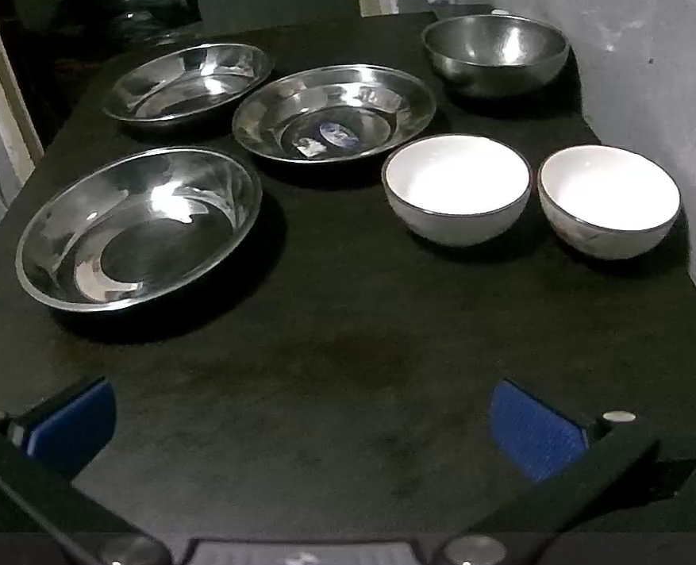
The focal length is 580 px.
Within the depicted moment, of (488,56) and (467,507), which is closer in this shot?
(467,507)

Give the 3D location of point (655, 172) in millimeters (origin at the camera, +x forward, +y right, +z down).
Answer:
(325, 192, -64)

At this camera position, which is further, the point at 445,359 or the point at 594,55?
the point at 594,55

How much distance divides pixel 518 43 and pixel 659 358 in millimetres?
324

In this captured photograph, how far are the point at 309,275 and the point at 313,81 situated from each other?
220 millimetres

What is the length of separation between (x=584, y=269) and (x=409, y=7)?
72.4 centimetres

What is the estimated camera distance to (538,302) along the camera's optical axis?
31.2 cm

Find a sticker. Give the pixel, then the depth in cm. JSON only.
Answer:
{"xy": [340, 136], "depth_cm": 45.4}

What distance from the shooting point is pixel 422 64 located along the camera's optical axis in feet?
1.792

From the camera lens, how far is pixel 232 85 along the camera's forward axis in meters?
0.532

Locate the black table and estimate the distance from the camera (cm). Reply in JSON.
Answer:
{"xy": [336, 347], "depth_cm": 30.4}

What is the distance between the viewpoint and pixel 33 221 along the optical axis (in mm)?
364

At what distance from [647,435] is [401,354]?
21.7cm

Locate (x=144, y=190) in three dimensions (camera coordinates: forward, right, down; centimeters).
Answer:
(40.0, -14.5, -6.5)

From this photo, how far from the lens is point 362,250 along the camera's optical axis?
357mm

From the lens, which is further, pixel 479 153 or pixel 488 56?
pixel 488 56

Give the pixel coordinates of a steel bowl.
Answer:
(495,54)

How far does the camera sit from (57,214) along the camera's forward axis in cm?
37.8

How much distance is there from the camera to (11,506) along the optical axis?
0.062 metres

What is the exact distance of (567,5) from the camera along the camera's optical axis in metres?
0.441
